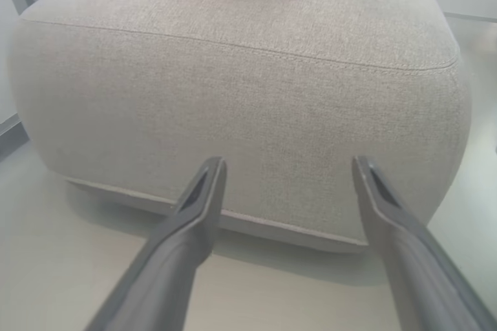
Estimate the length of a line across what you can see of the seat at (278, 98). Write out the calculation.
True size ~ 49.5 cm
Opposite edges: (24, 127), (467, 78)
Size in pixels = sqrt((467 - 24)**2 + (127 - 78)**2) = 446 px
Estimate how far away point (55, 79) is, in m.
0.33
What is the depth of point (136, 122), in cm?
32.7
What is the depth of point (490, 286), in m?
0.44
